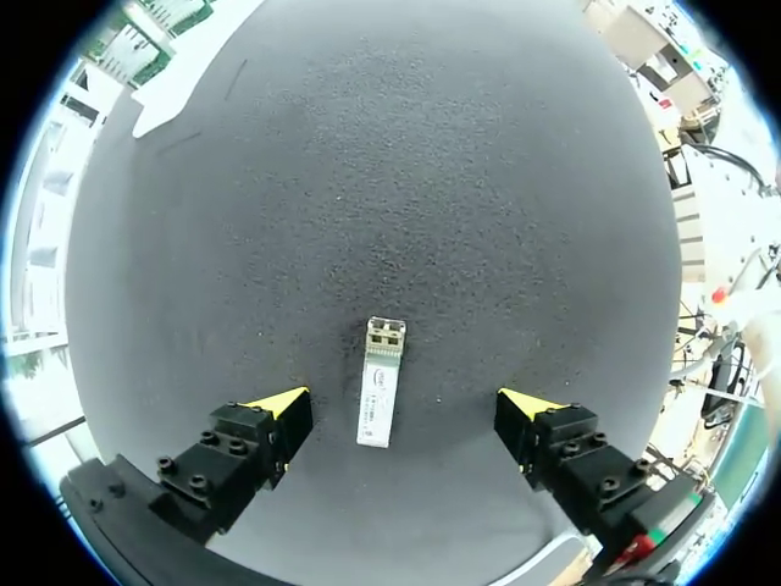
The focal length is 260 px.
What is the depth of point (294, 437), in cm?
8.3
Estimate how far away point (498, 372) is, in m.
0.098
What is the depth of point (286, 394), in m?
0.089
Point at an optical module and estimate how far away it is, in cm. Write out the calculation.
Pixel: (380, 396)
Opposite edges: (363, 380), (397, 385)
Size in the image = √((397 - 363)² + (385 - 380)²) = 34 px
True size ≈ 1.3 cm
Depth = focal length × true size / size in the image = 260 × 1.3 / 34 = 9.9 cm
